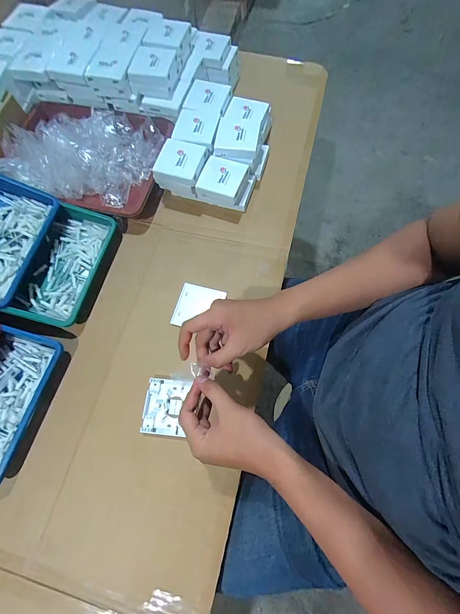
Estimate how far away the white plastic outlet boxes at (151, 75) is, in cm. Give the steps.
Edge pixels: (154, 47), (155, 98)
Actual size ≈ 11.0 cm
Size in pixels = sqrt((155 - 154)^2 + (98 - 47)^2) = 51 px
Focal length ≈ 280 px
Distance from the camera = focal length * actual size / size in pixels = 280 * 11.0 / 51 = 60.4 cm
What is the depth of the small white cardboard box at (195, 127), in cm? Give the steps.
Edge pixels: (177, 120), (216, 132)
Actual size ≈ 8.6 cm
Size in pixels = sqrt((216 - 177)^2 + (132 - 120)^2) = 41 px
Distance from the camera = focal length * actual size / size in pixels = 280 * 8.6 / 41 = 58.7 cm
